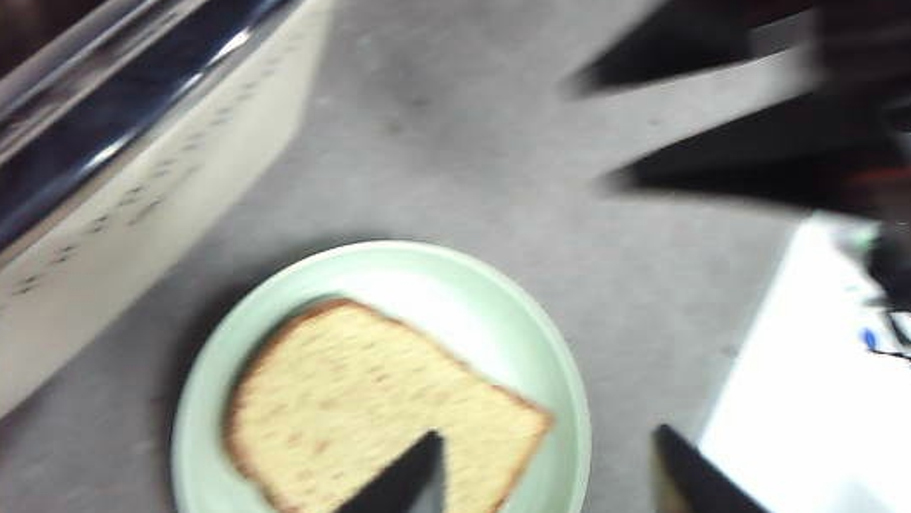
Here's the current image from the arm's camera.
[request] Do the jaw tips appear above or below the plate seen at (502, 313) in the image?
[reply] Below.
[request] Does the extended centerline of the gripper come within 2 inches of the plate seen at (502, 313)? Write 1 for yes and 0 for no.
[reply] 0
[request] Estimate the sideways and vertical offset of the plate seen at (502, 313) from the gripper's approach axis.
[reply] Left 28 millimetres and down 115 millimetres.
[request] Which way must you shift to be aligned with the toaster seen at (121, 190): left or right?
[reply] Left.
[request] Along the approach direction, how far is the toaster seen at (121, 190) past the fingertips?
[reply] 130 millimetres.
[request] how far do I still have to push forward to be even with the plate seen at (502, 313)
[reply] 307 millimetres.
